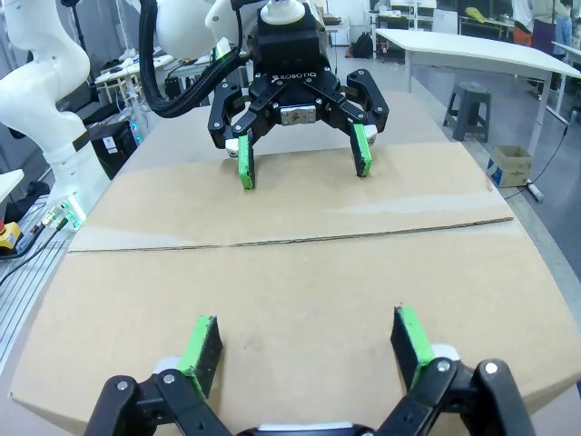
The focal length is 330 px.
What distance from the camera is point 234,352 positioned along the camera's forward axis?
0.148 metres

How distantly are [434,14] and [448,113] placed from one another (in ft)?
8.137

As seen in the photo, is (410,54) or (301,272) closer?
(301,272)

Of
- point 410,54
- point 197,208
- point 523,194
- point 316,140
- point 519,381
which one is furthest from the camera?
point 523,194

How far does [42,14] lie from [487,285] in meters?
0.747

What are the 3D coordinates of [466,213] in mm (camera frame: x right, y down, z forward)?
(125, -8, 214)

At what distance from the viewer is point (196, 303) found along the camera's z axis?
17.6 cm

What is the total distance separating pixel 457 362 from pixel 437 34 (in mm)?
1876

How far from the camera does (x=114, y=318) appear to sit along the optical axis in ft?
0.550

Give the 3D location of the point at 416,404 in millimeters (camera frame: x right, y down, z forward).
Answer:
(34, 49, 77)

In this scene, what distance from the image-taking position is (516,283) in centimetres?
16.5

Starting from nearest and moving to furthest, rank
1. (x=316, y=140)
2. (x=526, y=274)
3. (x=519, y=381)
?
1. (x=519, y=381)
2. (x=526, y=274)
3. (x=316, y=140)

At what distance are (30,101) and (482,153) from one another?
2.448m

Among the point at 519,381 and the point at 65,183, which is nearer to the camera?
the point at 519,381

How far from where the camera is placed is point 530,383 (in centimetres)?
11.0

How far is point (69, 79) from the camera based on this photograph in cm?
52.6

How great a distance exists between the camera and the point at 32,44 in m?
0.415

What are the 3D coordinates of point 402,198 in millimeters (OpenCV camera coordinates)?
(82, -20, 233)

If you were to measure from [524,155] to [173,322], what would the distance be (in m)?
2.203

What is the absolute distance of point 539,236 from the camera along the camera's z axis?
1.459 meters

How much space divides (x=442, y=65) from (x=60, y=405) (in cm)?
149.1

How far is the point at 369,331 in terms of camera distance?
0.155 m
